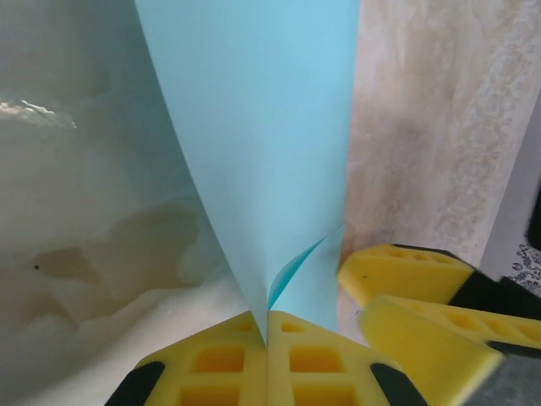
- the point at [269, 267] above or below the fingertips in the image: above
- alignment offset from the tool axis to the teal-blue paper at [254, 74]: 0.4 centimeters left, 6.4 centimeters up
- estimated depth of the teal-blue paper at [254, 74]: 9.3 centimeters
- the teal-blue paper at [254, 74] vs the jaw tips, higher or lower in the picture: higher
